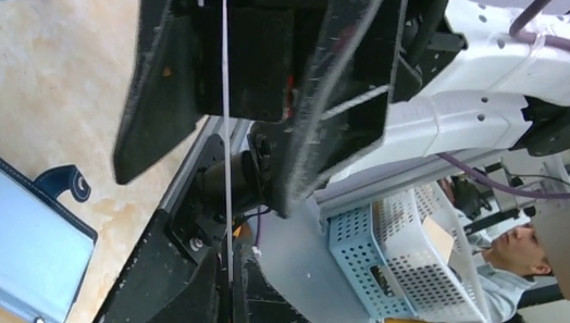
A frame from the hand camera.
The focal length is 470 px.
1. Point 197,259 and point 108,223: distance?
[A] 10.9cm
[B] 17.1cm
A
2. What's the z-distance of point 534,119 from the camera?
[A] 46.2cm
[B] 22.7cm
A
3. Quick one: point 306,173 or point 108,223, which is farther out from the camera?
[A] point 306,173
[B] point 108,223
B
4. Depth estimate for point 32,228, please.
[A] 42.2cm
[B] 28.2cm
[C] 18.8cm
B
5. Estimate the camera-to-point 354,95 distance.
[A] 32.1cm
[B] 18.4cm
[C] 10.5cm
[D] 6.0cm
B
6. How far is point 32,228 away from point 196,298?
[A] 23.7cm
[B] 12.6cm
A
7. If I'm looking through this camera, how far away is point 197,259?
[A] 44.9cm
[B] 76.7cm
A
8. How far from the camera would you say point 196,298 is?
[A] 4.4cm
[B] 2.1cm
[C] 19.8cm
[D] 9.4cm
D
